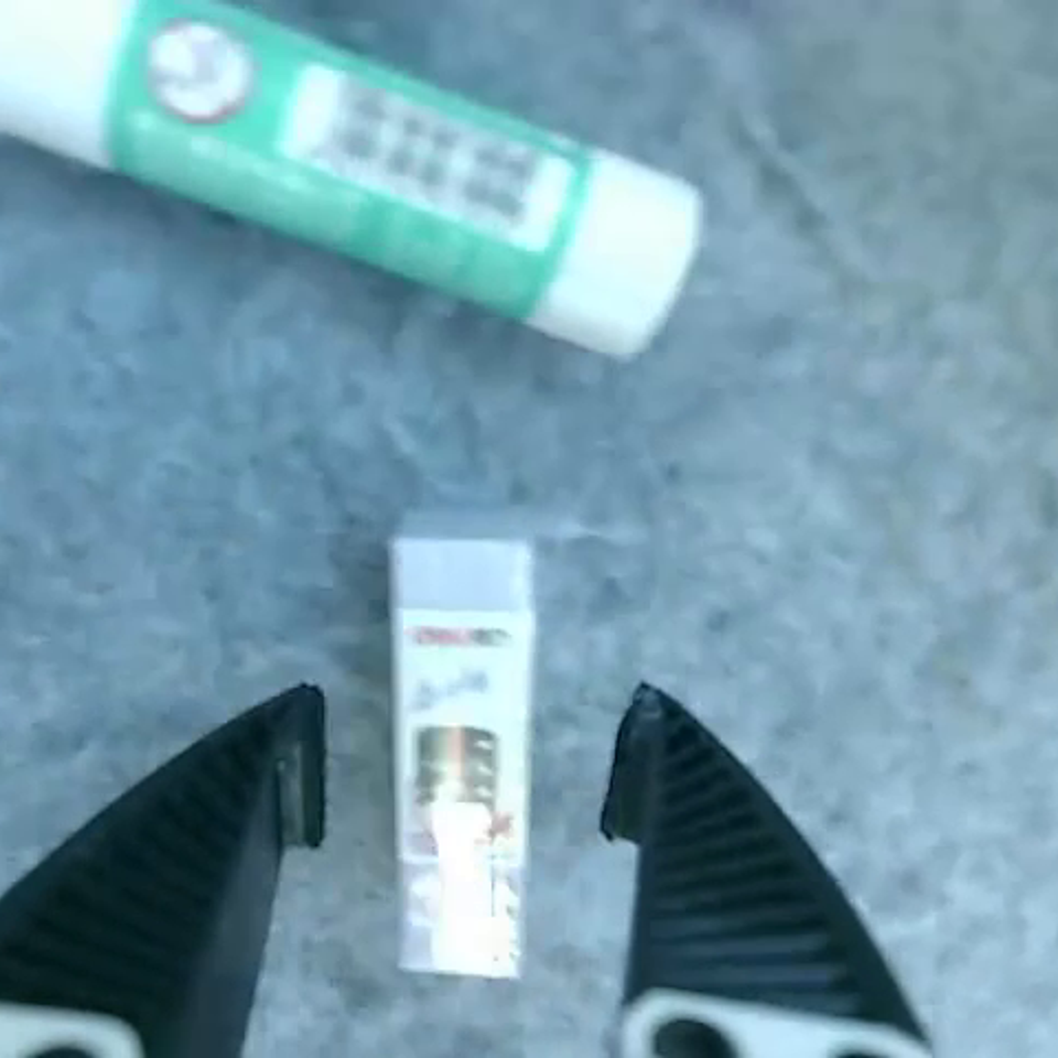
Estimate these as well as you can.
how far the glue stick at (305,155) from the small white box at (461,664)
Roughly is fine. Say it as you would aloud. two inches
